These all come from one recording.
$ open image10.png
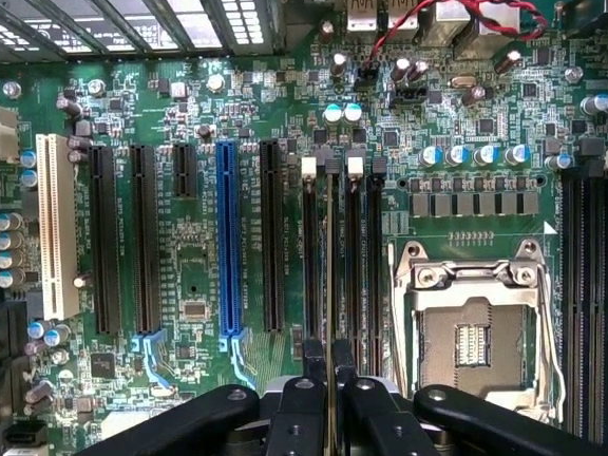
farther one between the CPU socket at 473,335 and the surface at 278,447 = the CPU socket at 473,335
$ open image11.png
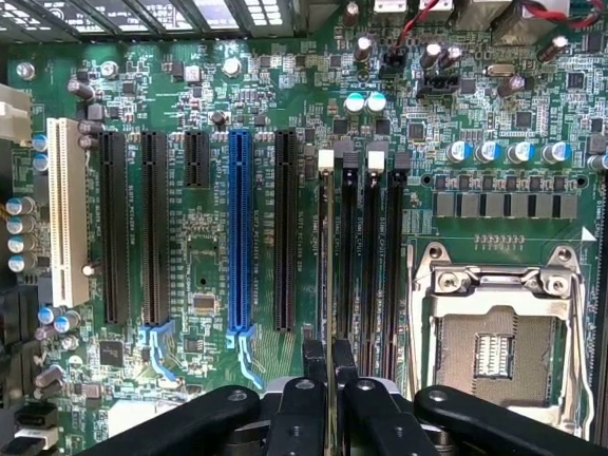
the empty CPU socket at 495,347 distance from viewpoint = 187 millimetres
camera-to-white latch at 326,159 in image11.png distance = 171 millimetres
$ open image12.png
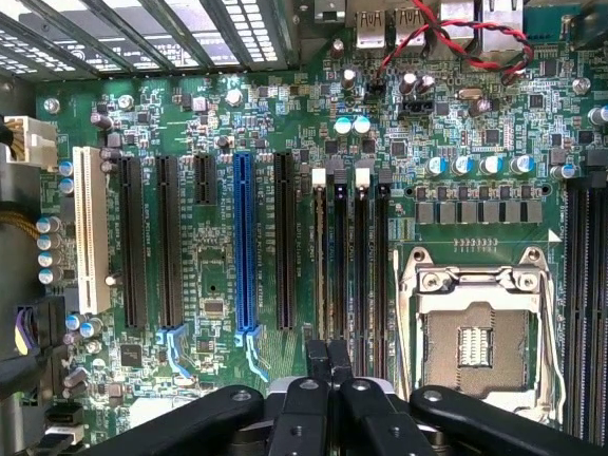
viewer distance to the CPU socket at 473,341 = 210 millimetres
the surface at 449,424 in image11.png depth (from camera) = 96 millimetres
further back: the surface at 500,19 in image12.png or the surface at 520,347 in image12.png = the surface at 520,347 in image12.png
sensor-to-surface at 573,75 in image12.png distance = 204 millimetres
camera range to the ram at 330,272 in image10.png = 196 millimetres
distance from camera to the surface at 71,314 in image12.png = 222 millimetres
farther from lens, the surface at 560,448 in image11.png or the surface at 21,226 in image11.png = the surface at 21,226 in image11.png
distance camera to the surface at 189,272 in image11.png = 196 millimetres
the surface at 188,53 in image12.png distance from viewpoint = 192 millimetres
